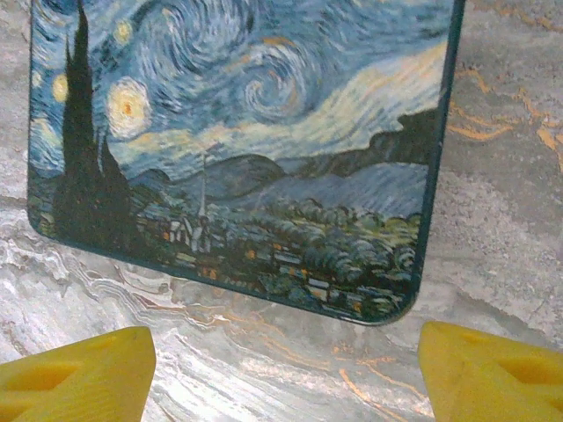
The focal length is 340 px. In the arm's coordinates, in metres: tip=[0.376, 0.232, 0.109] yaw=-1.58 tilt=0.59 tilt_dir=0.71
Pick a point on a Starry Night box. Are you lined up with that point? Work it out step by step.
Starry Night box: pixel (246, 149)
Spot straight below the gripper: (308, 321)
Error right in the image ≈ -0.020 m
Error up in the image ≈ 0.056 m
Image right, in the arm's axes = (cos(yaw), sin(yaw)) = (cos(-1.58), sin(-1.58)) = (-0.009, -1.000)
Image up, in the arm's axes = (-sin(yaw), cos(yaw)) = (1.000, -0.009)
Move = error right * image right + error up * image up = -0.020 * (-0.009, -1.000) + 0.056 * (1.000, -0.009) = (0.056, 0.019) m
Target = tip + move = (0.376, 0.232) + (0.056, 0.019) = (0.432, 0.251) m
Length of the move = sqrt(0.056^2 + 0.019^2) = 0.059 m
Lined up (within 0.02 m)? 0.059 >= 0.02, so no
